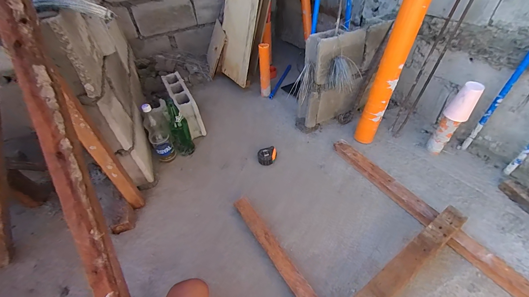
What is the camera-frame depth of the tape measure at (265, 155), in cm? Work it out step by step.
Edges: (267, 147), (267, 165)
Real span parallel to the image plane ≈ 8.4 cm
Apparent span = 165 − 147 = 18 px
Focal length ≈ 240 px
Depth = focal length × real span ÷ apparent span = 240 × 8.4 ÷ 18 = 112.0 cm
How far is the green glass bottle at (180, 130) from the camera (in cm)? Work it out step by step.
Edges: (169, 98), (187, 155)
Real span parallel to the image plane ≈ 26.9 cm
Apparent span = √((187 − 169)² + (155 − 98)²) = 60 px
Depth = focal length × real span ÷ apparent span = 240 × 26.9 ÷ 60 = 107.6 cm
